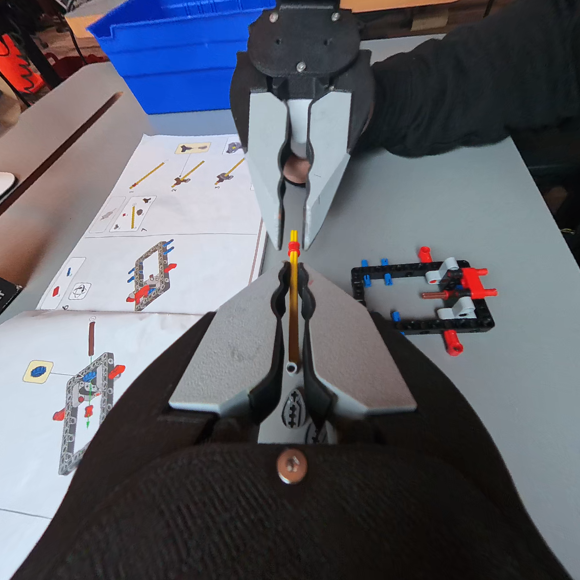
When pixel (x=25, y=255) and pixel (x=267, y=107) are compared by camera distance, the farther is pixel (x=25, y=255).
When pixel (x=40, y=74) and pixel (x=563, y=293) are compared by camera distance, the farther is pixel (x=40, y=74).
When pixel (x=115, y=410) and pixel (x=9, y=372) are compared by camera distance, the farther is pixel (x=9, y=372).
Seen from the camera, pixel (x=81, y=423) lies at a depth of 0.169 meters.
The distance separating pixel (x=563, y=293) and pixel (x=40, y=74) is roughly 2.568 meters.
